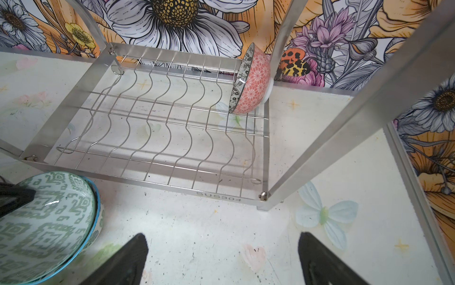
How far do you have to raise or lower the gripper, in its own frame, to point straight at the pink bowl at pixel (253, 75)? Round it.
For the arm to point straight at the pink bowl at pixel (253, 75), its up/down shift in the gripper's own frame is 0.07 m up.

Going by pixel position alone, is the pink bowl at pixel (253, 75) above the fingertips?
Yes.

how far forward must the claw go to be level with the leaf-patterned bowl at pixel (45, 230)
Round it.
0.09 m along the approach axis.

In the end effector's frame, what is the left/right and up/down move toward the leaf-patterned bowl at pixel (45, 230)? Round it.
Move the gripper 0.25 m left and 0.11 m down.

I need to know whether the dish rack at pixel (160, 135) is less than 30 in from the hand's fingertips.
Yes.

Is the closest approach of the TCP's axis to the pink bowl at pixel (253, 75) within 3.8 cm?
No.

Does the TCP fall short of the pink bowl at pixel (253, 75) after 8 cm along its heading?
Yes.

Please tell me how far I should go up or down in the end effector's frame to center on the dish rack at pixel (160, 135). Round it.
The up/down offset of the dish rack at pixel (160, 135) from the tool axis, in the end effector's frame, is 0.04 m down.

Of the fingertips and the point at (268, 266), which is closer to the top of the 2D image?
The fingertips are closer to the top edge than the point at (268, 266).

